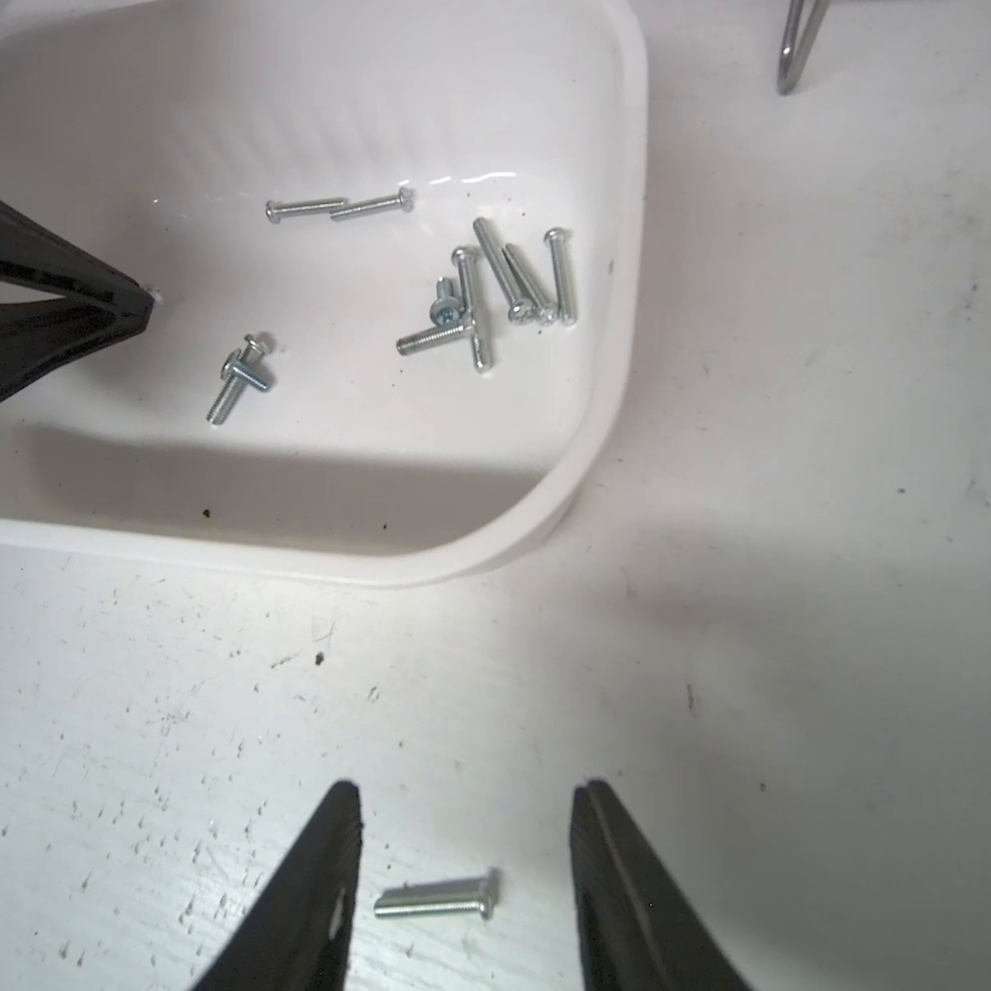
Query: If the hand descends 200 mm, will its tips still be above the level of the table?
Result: no
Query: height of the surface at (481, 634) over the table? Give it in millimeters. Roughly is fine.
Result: roughly 0 mm
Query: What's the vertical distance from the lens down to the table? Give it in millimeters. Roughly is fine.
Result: roughly 169 mm
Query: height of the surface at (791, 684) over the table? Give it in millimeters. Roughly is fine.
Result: roughly 0 mm
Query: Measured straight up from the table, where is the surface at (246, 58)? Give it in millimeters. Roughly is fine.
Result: roughly 43 mm
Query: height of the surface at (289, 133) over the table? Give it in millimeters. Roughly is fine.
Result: roughly 18 mm
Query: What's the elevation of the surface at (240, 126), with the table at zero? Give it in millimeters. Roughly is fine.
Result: roughly 21 mm
